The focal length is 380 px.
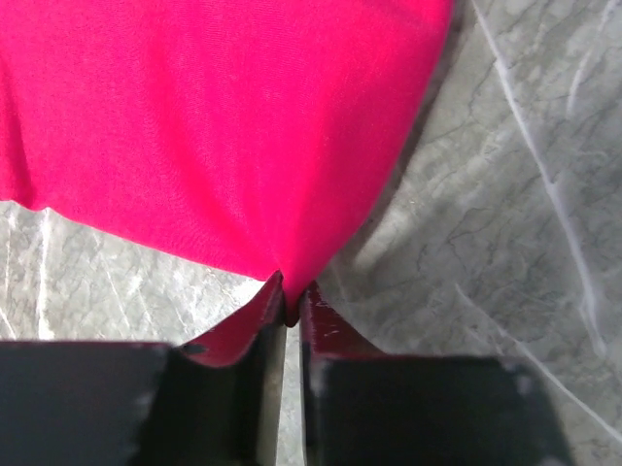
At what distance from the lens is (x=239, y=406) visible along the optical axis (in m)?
0.062

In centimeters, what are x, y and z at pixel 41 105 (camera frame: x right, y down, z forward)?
(-12.8, -6.2, 18.0)

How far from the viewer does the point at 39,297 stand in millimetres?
213

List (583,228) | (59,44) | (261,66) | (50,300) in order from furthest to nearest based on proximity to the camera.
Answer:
(50,300) → (59,44) → (261,66) → (583,228)

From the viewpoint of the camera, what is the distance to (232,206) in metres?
0.156

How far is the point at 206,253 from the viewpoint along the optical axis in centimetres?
16.1

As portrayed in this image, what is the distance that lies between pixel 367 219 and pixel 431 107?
0.045 meters

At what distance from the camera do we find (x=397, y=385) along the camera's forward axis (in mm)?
32

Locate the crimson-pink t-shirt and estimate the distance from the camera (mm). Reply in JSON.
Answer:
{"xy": [214, 126], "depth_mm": 154}

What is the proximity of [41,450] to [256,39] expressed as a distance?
143mm

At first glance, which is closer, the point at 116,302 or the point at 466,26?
the point at 466,26

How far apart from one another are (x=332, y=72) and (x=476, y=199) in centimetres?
6.5

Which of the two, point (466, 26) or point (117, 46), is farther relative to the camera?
point (117, 46)

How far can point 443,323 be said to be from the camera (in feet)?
0.450

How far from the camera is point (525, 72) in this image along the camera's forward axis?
4.70 inches

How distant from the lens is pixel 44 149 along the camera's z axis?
0.183 metres

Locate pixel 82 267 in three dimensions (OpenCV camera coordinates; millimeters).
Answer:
(-119, 17, 198)

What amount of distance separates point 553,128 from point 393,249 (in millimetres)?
64
